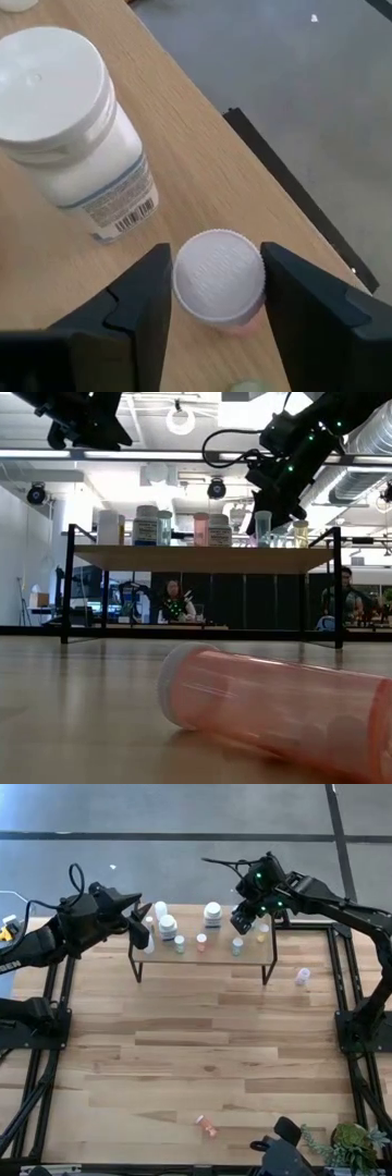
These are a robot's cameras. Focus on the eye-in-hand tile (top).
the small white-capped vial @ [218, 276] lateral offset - left by 0.2 centimeters
